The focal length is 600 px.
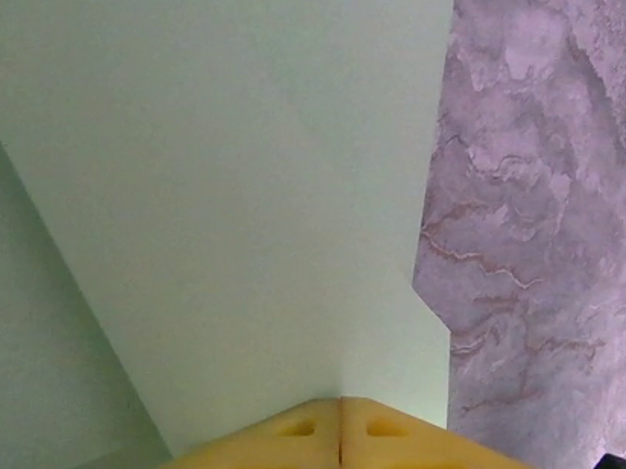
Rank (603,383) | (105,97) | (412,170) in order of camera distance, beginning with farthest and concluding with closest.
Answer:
(603,383)
(412,170)
(105,97)

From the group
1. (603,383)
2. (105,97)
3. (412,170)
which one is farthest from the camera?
(603,383)

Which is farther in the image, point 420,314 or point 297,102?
point 420,314

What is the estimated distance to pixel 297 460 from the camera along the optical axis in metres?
0.072

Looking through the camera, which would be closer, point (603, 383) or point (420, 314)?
point (420, 314)

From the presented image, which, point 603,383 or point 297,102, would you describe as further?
point 603,383

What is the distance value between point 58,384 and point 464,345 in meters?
0.096

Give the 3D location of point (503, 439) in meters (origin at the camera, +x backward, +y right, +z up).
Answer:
(-0.177, 0.056, -0.061)

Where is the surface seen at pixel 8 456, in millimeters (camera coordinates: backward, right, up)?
(-72, -36, -26)

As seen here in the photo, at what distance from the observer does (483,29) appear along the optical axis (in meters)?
0.109

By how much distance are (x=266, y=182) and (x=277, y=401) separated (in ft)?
0.109

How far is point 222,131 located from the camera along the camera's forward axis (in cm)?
7.4

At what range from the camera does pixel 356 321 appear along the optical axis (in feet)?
0.321

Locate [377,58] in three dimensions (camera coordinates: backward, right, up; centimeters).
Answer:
(-9.1, 1.0, 2.7)

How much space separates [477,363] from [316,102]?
3.63 inches

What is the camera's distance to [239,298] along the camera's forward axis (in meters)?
0.082

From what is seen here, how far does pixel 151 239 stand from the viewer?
2.86 inches

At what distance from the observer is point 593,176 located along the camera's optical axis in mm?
163

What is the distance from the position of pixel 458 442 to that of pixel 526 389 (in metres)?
0.112

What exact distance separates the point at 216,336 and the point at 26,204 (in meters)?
0.030

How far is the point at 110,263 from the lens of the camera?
0.071 m

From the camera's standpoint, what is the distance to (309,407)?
3.43 inches
